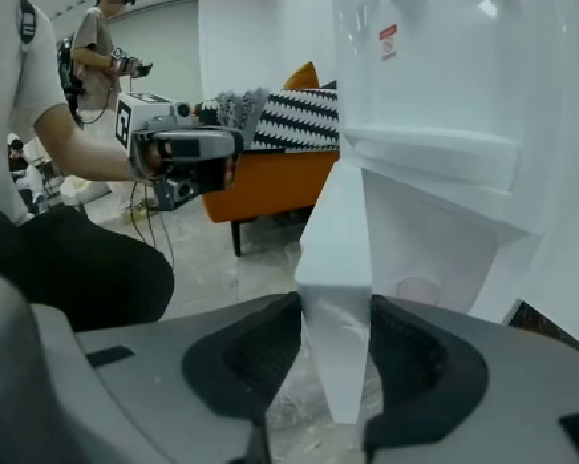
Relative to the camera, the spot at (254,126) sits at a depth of five hundred forty-four millimetres.
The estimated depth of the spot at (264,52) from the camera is two thousand ninety millimetres.
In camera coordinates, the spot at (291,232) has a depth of eight hundred fifty-four millimetres.
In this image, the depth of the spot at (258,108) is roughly five hundred twenty-nine millimetres.
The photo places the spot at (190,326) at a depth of seventy millimetres.
